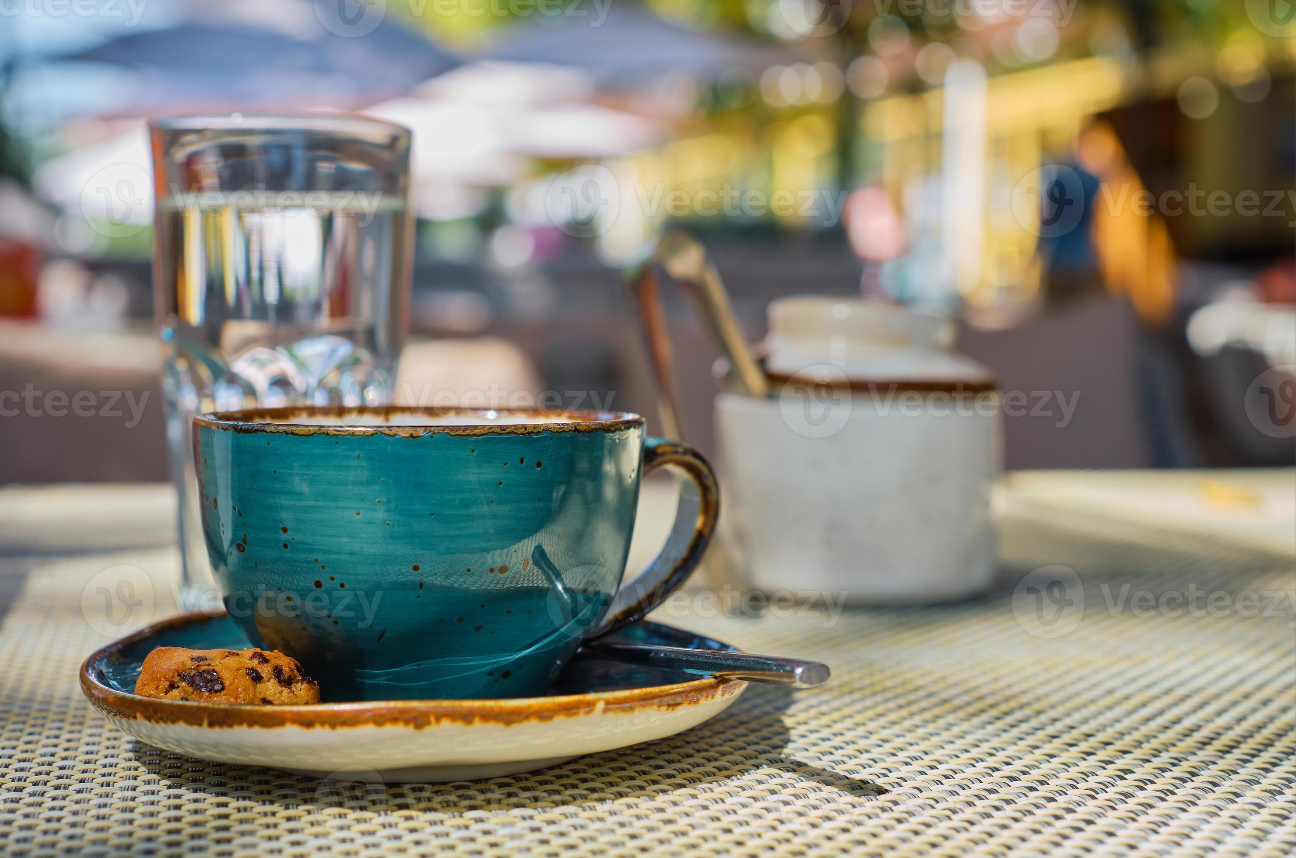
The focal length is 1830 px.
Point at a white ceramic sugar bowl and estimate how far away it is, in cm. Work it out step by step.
Position in the image: (861, 458)
Opposite edges: (840, 300), (881, 603)
Span in pixels = sqrt((881 - 840)^2 + (603 - 300)^2) = 306 px
True span: about 10.2 cm
Depth = focal length * true span / span in pixels = 1830 * 10.2 / 306 = 61.0 cm
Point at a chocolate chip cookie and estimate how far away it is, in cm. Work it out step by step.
Position in the image: (226, 676)
Opposite edges: (140, 672), (317, 686)
Span in pixels = sqrt((317 - 140)^2 + (686 - 672)^2) = 178 px
True span: about 4.0 cm
Depth = focal length * true span / span in pixels = 1830 * 4.0 / 178 = 41.1 cm
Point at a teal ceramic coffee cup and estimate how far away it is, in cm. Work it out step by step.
Position in the image: (438, 541)
Opposite edges: (205, 537), (707, 541)
Span in pixels = sqrt((707 - 205)^2 + (541 - 537)^2) = 502 px
True span: about 11.7 cm
Depth = focal length * true span / span in pixels = 1830 * 11.7 / 502 = 42.7 cm
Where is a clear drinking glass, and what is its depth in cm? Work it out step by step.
Position in the image: (275, 274)
Opposite edges: (189, 604), (317, 118)
Span in pixels = sqrt((317 - 189)^2 + (604 - 118)^2) = 503 px
True span: about 15.6 cm
Depth = focal length * true span / span in pixels = 1830 * 15.6 / 503 = 56.8 cm
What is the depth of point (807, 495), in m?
0.611
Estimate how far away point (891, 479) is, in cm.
60.8
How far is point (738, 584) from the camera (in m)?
0.638
